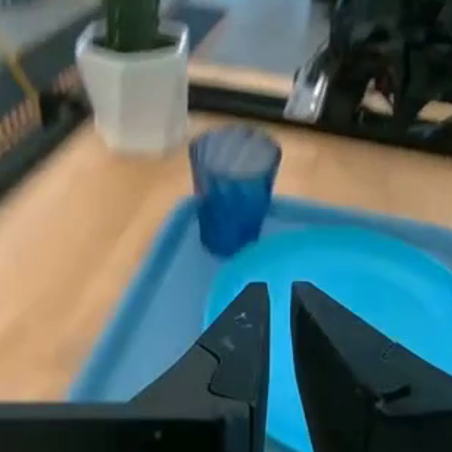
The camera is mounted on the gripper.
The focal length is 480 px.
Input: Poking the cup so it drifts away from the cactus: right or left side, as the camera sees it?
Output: Left
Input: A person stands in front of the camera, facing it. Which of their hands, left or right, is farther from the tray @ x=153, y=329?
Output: Left
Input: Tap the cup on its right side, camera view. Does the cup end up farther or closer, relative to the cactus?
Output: Closer
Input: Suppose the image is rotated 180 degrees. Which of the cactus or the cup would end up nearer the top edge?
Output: The cup
